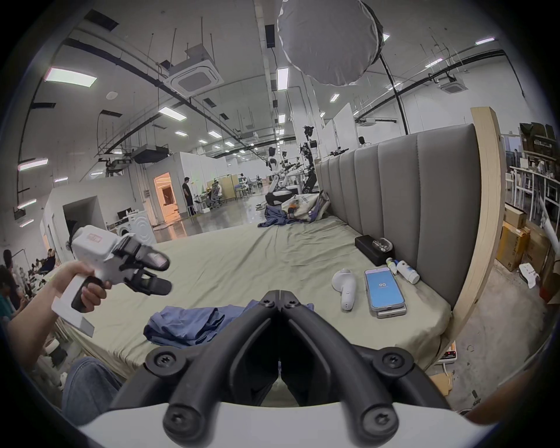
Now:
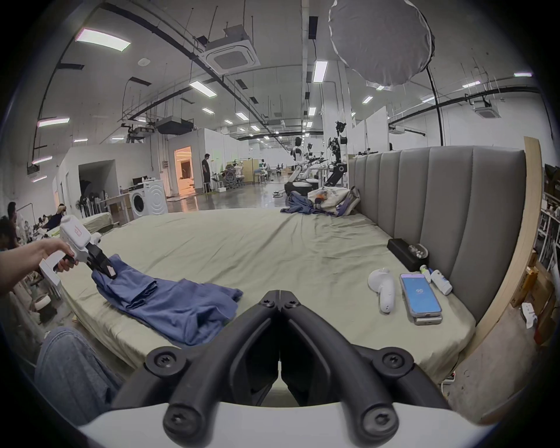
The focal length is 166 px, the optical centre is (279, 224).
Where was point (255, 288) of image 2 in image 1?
[234, 303]
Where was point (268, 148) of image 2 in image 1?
[246, 161]
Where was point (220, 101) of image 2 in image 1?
[191, 122]
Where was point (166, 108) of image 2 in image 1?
[140, 137]
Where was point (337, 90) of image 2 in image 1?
[303, 94]
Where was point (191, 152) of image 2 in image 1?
[170, 177]
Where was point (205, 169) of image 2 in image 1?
[186, 192]
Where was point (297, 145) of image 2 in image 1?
[272, 155]
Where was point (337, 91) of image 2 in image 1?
[303, 95]
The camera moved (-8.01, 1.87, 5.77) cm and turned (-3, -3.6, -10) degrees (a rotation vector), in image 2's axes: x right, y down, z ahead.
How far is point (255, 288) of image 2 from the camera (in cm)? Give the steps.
In image 1: (234, 303)
Lens distortion: too large to triangulate
Estimated depth: about 38.3 cm
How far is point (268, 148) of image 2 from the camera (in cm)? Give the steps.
In image 1: (246, 161)
Lens distortion: small
Corrected for the turn = (246, 161) rotated by (3, 3.6, 10) degrees = (268, 147)
Shift in y = 147 - 148 = -1 px, too small to triangulate
Estimated depth: about 711.4 cm
